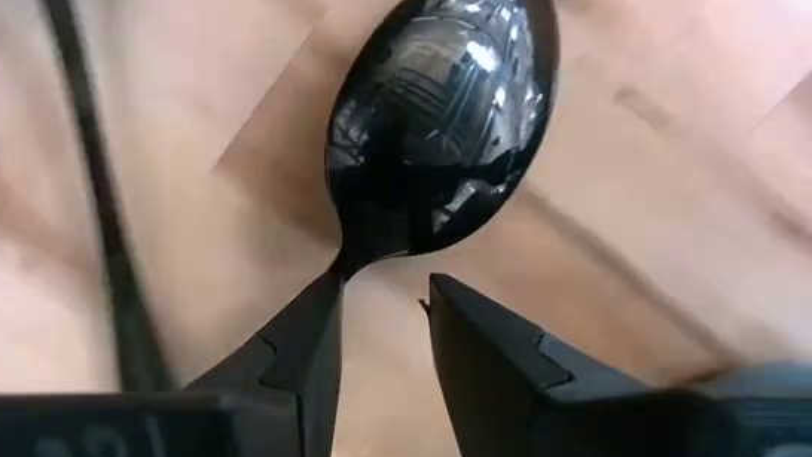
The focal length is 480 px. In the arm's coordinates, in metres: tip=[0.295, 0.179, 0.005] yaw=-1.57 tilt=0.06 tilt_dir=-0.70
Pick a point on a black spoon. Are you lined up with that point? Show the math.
Black spoon: pixel (446, 94)
Spot straight below the gripper: (386, 265)
Gap right in the image ≈ 0.007 m
Gap up in the image ≈ 0.044 m
Image right, in the arm's axes = (cos(yaw), sin(yaw)) = (cos(-1.57), sin(-1.57)) = (0.001, -1.000)
Image up, in the arm's axes = (-sin(yaw), cos(yaw)) = (1.000, 0.001)
Move = gap right · image right + gap up · image up = 0.007 · (0.001, -1.000) + 0.044 · (1.000, 0.001) = (0.044, -0.007) m
Target = tip + move = (0.295, 0.179) + (0.044, -0.007) = (0.339, 0.172) m
Length of the move = √(0.044² + (-0.007)²) = 0.045 m
Lined up (within 0.02 m)? 0.045 ≥ 0.02, so no
